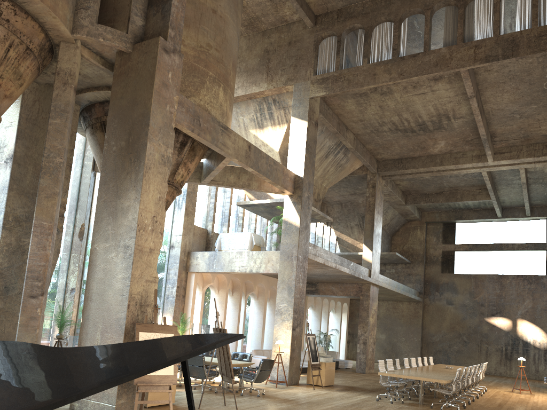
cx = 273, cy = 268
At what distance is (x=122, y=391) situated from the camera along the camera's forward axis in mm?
7473

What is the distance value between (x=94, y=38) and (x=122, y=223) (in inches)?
130

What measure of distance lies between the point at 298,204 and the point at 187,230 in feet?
14.9

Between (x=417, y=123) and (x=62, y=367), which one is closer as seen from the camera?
(x=62, y=367)

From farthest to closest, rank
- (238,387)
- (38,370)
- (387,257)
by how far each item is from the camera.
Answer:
(387,257), (238,387), (38,370)

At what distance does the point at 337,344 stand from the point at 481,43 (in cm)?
1897

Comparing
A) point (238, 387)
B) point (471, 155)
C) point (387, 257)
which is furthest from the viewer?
point (387, 257)

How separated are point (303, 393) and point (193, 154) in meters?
6.70

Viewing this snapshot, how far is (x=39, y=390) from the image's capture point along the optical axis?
103 centimetres

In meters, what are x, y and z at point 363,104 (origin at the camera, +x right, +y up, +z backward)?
(3.05, 5.56, -15.91)

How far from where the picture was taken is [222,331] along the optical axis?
8.99m

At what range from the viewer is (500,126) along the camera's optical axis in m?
16.7

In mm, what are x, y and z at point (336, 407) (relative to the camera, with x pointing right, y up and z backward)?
(1396, -3071, -10355)

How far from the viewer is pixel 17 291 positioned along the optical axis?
989 centimetres

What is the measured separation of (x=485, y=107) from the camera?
1544 centimetres

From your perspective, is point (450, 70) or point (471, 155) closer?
point (450, 70)

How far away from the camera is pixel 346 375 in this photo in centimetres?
1834

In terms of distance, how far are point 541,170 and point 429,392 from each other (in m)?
12.1

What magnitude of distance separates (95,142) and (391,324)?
72.2 ft

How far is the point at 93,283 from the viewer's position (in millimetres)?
8056

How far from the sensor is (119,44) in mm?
8299

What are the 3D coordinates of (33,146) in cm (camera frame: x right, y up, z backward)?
(-504, 256, -987)

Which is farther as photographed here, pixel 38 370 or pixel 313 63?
pixel 313 63
